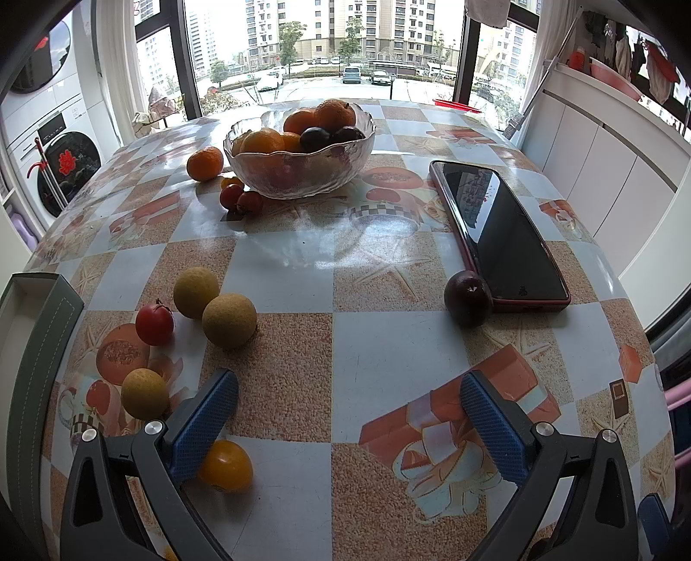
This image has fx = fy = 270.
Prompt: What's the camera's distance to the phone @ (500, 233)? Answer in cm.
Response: 15.9 centimetres.

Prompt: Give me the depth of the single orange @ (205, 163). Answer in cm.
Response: 20.0 centimetres.

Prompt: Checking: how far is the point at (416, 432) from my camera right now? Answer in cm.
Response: 9.8 centimetres.

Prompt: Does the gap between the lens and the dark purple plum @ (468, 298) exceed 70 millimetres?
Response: Yes.

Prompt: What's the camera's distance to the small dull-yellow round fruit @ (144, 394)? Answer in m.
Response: 0.085 metres.

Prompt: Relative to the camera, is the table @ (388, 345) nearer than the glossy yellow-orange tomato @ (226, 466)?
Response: No.

